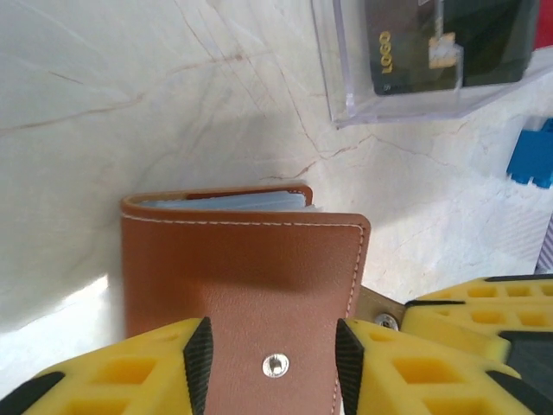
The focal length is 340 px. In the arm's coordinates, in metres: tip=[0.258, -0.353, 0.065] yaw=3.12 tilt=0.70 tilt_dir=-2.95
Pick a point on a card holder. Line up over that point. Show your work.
Card holder: at (243, 285)
Where the gripper would land: (244, 313)
Error right in the image ≈ 0.000 m
Error up in the image ≈ 0.009 m
Image right, in the arm's axes = (cos(yaw), sin(yaw)) = (cos(3.12), sin(3.12)) = (-1.000, 0.022)
Image up, in the arm's axes = (-sin(yaw), cos(yaw)) = (-0.022, -1.000)
Move = error right × image right + error up × image up = 0.000 × (-1.000, 0.022) + 0.009 × (-0.022, -1.000) = (0.000, -0.009) m
Target = tip + move = (0.258, -0.353) + (0.000, -0.009) = (0.258, -0.362) m
Length of the move = √(0.000² + (-0.009)²) = 0.009 m
Lined up before moving (within 0.02 m)? 0.009 < 0.02, so yes
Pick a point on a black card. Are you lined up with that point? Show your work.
Black card: at (449, 40)
Where the gripper would land: (244, 313)
Error right in the image ≈ 0.088 m
Error up in the image ≈ 0.082 m
Image right, in the arm's axes = (cos(yaw), sin(yaw)) = (cos(3.12), sin(3.12)) = (-1.000, 0.022)
Image up, in the arm's axes = (-sin(yaw), cos(yaw)) = (-0.022, -1.000)
Move = error right × image right + error up × image up = 0.088 × (-1.000, 0.022) + 0.082 × (-0.022, -1.000) = (-0.090, -0.080) m
Target = tip + move = (0.258, -0.353) + (-0.090, -0.080) = (0.168, -0.433) m
Length of the move = √((-0.090)² + (-0.080)²) = 0.120 m
Lined up (within 0.02 m)? 0.120 ≥ 0.02, so no
